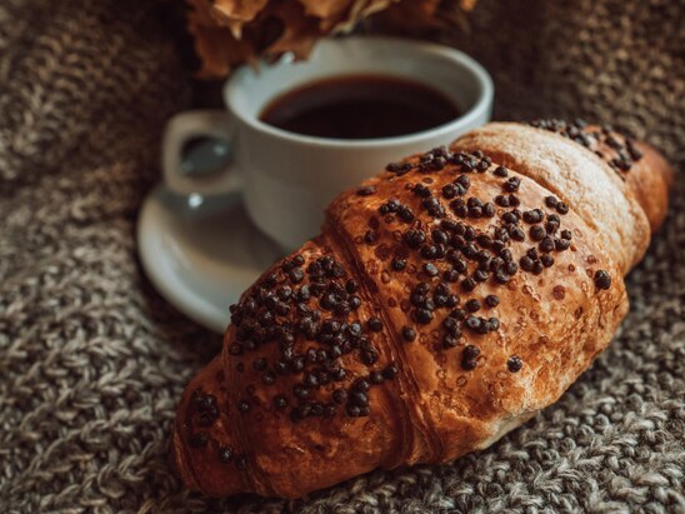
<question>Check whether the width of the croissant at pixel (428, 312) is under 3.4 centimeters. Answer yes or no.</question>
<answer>No.</answer>
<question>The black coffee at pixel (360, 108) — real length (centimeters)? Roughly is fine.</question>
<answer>6 centimeters.</answer>
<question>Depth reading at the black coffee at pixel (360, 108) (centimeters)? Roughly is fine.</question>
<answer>42 centimeters.</answer>
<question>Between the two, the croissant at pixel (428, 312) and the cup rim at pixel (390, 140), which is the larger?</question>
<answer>The croissant.</answer>
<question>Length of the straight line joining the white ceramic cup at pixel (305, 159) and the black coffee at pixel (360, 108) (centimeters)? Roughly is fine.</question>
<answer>4 centimeters.</answer>
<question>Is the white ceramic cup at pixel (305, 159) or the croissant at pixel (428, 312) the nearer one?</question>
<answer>The croissant.</answer>
